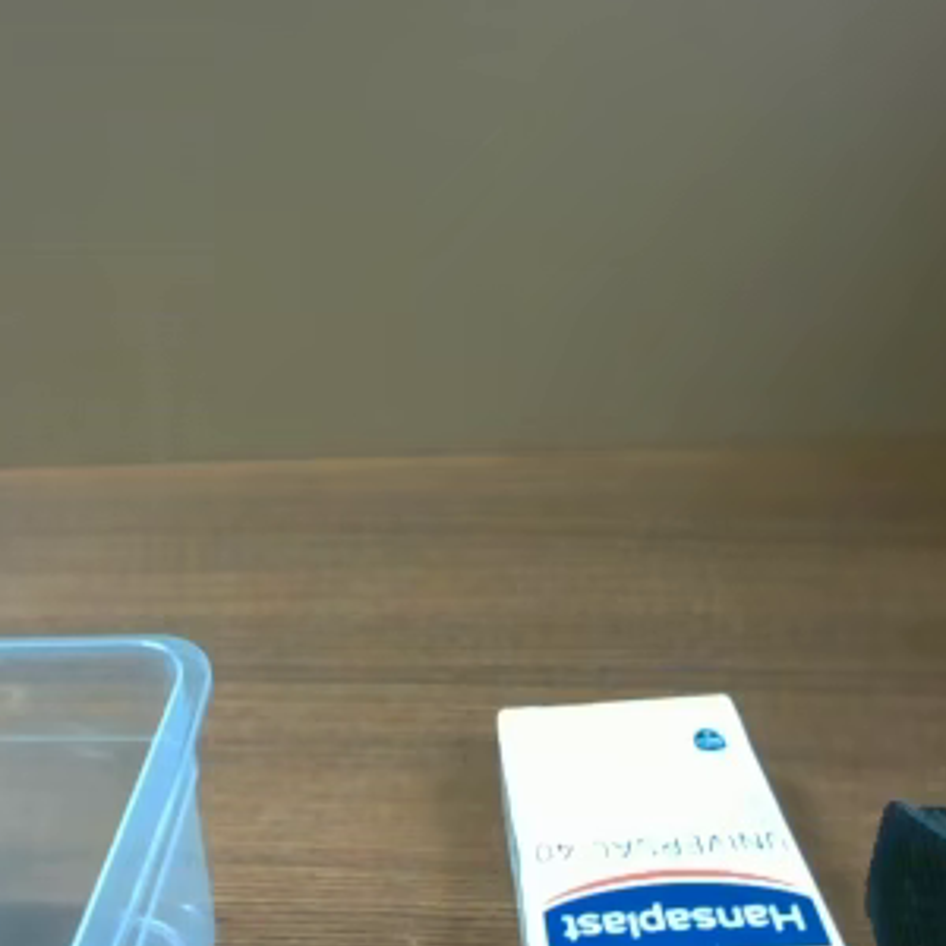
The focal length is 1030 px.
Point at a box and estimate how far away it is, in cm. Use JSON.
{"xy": [663, 887], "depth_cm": 27.9}
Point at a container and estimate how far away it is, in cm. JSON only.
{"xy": [14, 742], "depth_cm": 30.4}
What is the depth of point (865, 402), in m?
0.611
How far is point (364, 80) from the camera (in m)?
0.542
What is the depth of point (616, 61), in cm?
53.2
